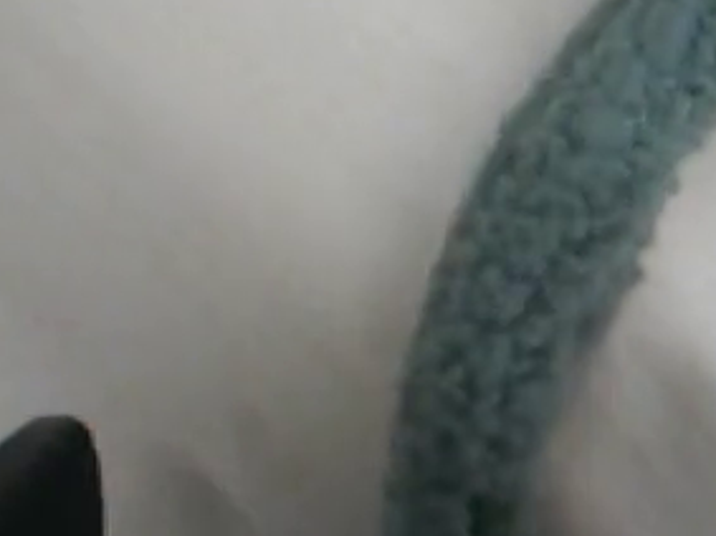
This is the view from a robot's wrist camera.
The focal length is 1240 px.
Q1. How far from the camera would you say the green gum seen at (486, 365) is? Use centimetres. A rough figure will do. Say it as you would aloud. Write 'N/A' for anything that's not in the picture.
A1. N/A

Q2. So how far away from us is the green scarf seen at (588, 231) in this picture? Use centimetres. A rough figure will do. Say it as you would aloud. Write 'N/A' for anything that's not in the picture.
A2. Fourteen centimetres

